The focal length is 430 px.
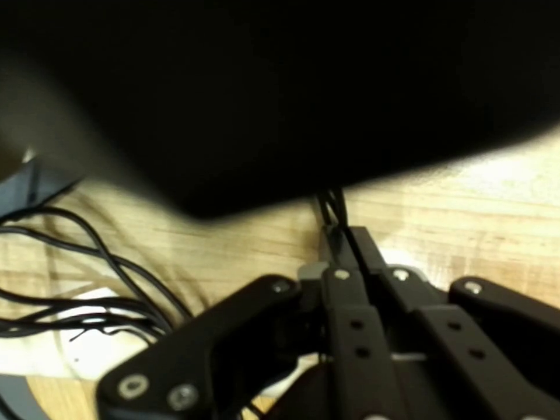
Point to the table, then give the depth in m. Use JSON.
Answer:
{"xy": [538, 250], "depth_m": 0.189}

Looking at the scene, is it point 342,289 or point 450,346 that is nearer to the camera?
point 450,346

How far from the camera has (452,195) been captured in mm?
180

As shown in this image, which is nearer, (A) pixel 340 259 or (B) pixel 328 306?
(B) pixel 328 306

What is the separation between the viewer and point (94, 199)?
0.543 feet

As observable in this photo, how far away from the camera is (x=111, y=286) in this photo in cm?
17.3

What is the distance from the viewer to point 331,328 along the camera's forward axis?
9.5cm

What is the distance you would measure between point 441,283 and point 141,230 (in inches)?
5.03

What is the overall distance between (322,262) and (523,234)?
0.306 ft

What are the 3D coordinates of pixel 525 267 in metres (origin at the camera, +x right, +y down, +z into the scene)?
(0.107, 0.025, 0.190)

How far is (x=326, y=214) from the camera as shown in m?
0.17

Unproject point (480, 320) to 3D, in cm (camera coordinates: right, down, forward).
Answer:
(5.3, 2.9, 11.5)

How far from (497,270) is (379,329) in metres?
0.12

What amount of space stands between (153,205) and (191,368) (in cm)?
9.3

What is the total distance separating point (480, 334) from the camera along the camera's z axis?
0.310 feet

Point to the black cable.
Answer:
[120, 302]

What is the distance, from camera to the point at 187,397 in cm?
8.5

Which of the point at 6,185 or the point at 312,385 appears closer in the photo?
the point at 312,385

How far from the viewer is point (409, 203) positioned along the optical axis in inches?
7.04
